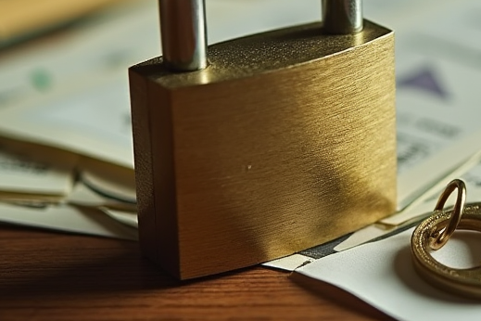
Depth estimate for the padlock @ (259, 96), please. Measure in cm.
31.6 cm
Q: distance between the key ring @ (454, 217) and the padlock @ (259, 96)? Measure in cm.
4.4 cm
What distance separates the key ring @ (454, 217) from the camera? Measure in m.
0.331 m
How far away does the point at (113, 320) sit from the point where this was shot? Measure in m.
0.317 m
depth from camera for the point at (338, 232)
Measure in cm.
34.0 cm
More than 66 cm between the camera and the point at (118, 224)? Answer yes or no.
No
